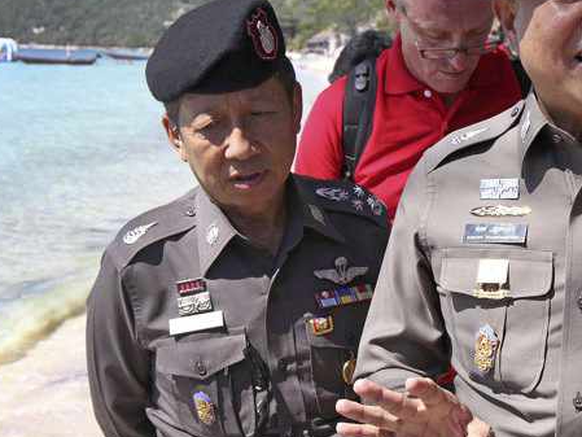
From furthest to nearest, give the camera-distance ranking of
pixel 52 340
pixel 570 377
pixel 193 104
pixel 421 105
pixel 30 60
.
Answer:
pixel 30 60 → pixel 52 340 → pixel 421 105 → pixel 193 104 → pixel 570 377

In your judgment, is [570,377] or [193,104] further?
[193,104]

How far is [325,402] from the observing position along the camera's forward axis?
2.01 meters

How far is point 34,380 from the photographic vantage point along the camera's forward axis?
5910 millimetres

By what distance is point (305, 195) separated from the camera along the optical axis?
7.03ft

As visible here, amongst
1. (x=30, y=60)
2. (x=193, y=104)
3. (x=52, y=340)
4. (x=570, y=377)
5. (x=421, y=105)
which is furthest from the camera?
(x=30, y=60)

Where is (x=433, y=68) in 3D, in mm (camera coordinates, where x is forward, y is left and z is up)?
(2456, -391, 413)

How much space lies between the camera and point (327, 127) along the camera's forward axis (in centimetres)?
263

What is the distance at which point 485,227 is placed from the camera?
1605mm

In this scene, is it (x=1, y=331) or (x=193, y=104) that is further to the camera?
(x=1, y=331)

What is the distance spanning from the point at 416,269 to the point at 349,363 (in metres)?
0.41

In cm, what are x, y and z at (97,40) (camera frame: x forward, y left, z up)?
(8095, 1695, 1568)

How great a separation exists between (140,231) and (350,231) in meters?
0.48

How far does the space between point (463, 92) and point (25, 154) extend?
67.6ft

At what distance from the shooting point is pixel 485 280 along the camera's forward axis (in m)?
1.56

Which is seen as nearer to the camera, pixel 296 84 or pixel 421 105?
pixel 296 84

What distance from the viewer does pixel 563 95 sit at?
1567mm

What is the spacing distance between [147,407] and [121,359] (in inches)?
5.9

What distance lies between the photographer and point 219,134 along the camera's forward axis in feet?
6.49

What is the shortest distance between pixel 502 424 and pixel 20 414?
4.24 meters

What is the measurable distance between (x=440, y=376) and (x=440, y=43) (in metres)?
0.95

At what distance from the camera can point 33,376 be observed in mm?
6010

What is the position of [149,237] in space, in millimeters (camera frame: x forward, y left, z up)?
(2045, 312, -42)
